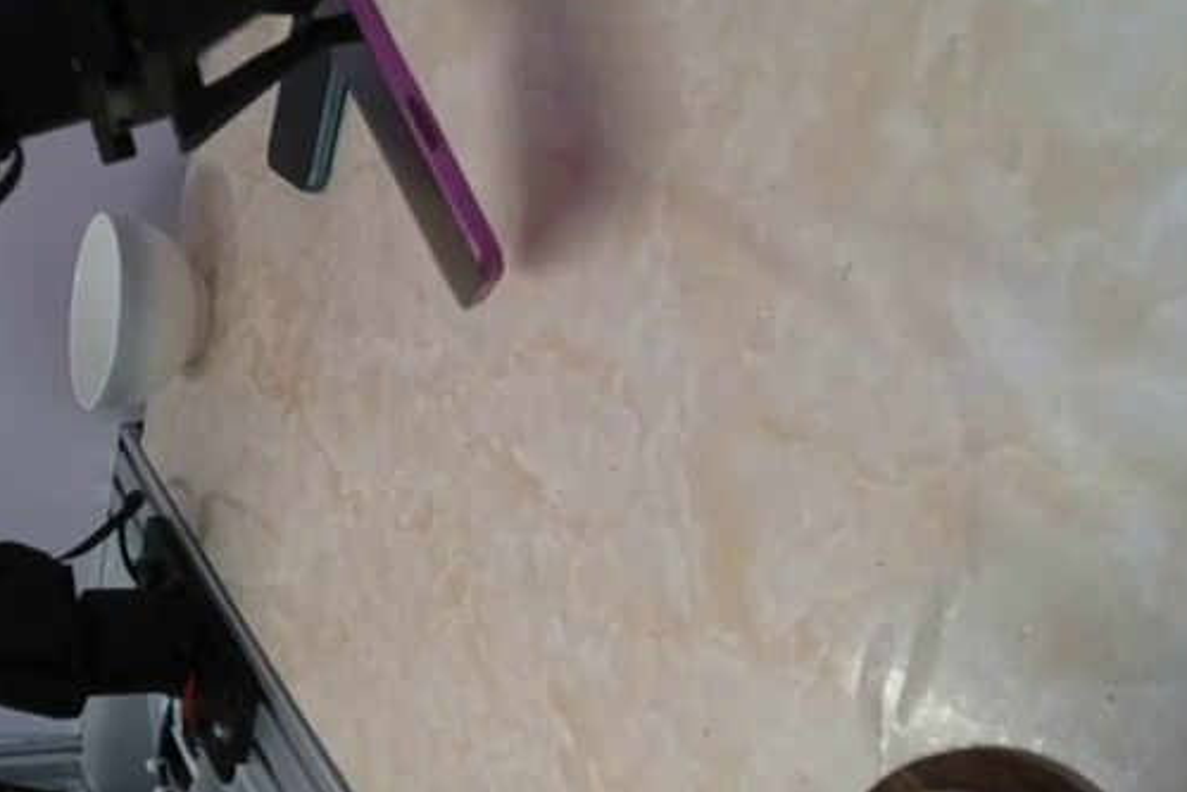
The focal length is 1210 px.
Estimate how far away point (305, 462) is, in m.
0.58
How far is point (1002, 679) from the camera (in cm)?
25.8
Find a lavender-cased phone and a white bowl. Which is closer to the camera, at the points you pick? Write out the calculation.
Lavender-cased phone: pixel (381, 84), depth ≈ 38.5 cm
White bowl: pixel (139, 298), depth ≈ 66.1 cm
Comparison: 38.5 < 66.1
Closer: lavender-cased phone
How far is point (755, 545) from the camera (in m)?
0.33
